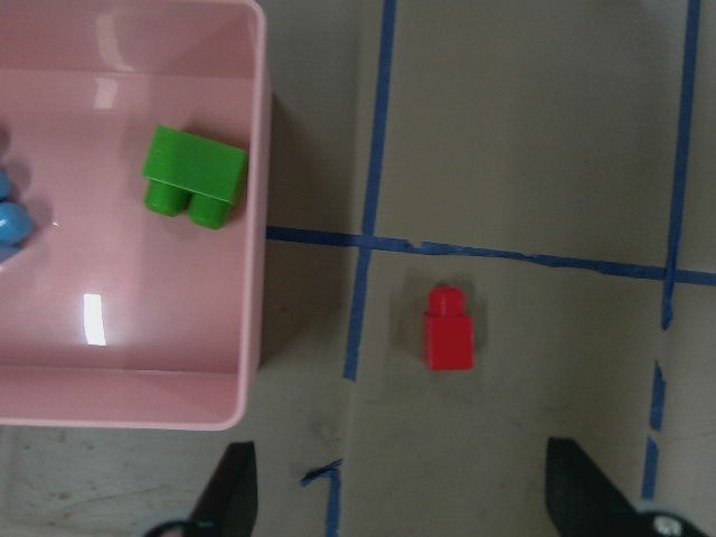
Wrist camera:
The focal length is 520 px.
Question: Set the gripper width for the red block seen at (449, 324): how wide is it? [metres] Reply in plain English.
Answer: Edge to edge, the red block seen at (449, 324) spans 0.033m.

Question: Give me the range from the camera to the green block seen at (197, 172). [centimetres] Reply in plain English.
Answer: The distance between the lens and the green block seen at (197, 172) is 35.1cm.

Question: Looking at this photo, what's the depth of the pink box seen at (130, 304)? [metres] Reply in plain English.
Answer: Looking through the camera, the pink box seen at (130, 304) is about 0.382m away.

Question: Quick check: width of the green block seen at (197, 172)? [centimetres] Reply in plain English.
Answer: The green block seen at (197, 172) is approximately 6.6cm in width.

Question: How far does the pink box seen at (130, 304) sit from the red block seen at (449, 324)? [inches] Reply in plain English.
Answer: The Euclidean distance from the red block seen at (449, 324) to the pink box seen at (130, 304) measures 9.1in.

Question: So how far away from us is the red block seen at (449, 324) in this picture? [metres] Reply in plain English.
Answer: In camera coordinates, the red block seen at (449, 324) has a depth of 0.361m.

